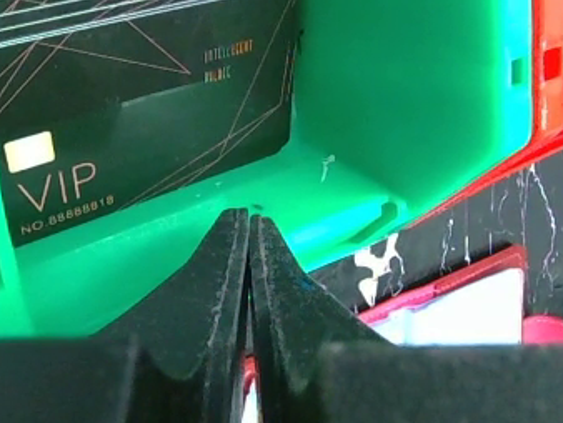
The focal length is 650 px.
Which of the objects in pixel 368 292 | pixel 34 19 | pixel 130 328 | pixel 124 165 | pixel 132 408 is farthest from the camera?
pixel 368 292

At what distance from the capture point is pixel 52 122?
15.2 centimetres

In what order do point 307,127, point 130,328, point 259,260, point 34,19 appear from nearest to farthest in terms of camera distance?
point 130,328, point 259,260, point 34,19, point 307,127

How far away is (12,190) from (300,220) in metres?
0.07

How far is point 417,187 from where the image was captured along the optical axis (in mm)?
172

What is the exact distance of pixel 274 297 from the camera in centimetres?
9.4

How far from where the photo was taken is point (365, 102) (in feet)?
0.57

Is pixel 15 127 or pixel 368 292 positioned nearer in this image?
pixel 15 127

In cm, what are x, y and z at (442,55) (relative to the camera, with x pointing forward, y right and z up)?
(14.9, 3.7, 3.6)

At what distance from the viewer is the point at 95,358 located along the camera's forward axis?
0.03 metres

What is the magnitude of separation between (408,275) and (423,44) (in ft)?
0.41

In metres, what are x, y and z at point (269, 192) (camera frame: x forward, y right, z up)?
(0.177, -0.003, 0.005)

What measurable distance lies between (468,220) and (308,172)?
0.361ft

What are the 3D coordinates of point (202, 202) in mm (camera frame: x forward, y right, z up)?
(173, -21, 3)

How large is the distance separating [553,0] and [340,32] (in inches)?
2.12

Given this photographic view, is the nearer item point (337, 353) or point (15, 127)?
point (337, 353)

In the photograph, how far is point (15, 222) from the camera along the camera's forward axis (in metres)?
0.15

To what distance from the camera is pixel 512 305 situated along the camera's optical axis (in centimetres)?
28.9

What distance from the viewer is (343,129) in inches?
7.29

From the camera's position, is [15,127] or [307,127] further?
[307,127]

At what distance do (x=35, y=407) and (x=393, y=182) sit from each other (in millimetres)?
153

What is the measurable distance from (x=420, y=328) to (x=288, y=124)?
11.0 cm

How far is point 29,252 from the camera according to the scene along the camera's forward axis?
15.4 centimetres
